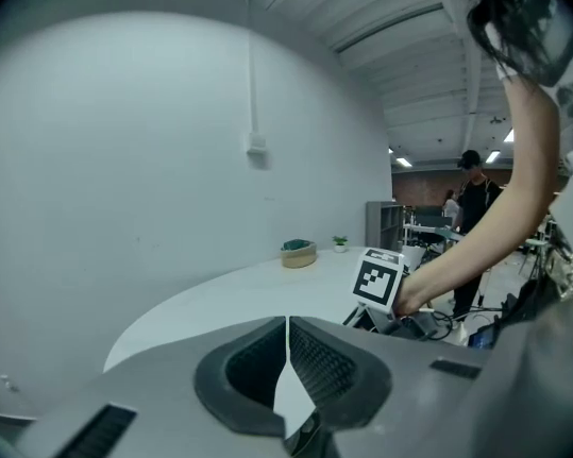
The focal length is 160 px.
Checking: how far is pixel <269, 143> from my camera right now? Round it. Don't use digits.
Seventy-eight centimetres.

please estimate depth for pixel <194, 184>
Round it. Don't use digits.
Fifty-nine centimetres.

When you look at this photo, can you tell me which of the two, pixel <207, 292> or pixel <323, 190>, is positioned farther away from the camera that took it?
Pixel <323, 190>.

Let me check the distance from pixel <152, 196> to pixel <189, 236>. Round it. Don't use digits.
Twenty-one centimetres.

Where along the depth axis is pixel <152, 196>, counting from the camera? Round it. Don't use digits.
Forty-nine centimetres.

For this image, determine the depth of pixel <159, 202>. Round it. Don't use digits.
Fifty-one centimetres.

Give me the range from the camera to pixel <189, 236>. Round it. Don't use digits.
Fifty-nine centimetres.

